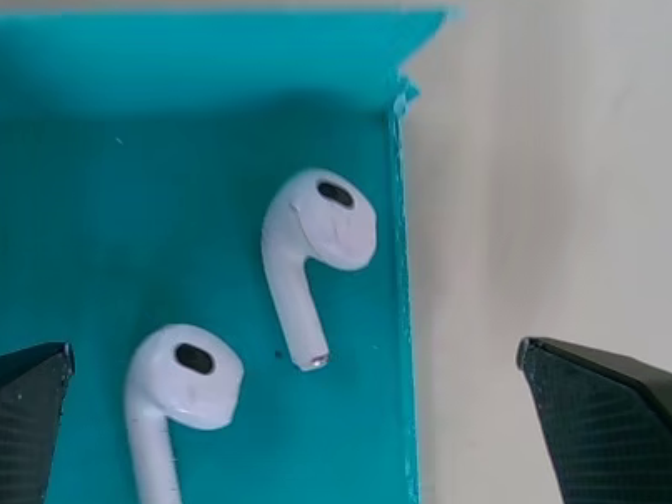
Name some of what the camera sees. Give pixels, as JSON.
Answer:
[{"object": "blue tray", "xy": [9, 211]}]

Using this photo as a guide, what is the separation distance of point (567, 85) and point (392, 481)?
96mm

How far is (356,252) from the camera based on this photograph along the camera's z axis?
0.126 m

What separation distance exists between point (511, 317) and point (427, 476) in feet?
0.126

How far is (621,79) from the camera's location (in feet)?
0.525

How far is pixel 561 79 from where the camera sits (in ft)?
0.516

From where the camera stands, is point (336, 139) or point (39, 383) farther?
point (336, 139)

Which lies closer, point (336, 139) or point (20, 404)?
point (20, 404)

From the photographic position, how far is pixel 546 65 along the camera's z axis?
0.515ft

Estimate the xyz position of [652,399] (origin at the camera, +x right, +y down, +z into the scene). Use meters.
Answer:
(0.035, 0.016, 0.075)

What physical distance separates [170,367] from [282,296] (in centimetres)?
2.6

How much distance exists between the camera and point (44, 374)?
0.084 meters

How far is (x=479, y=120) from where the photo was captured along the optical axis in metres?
0.152

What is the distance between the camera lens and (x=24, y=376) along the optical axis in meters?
0.077

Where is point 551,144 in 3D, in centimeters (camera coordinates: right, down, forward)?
(4.8, -2.4, 15.4)

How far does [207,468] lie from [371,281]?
0.051m

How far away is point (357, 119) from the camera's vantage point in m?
0.145
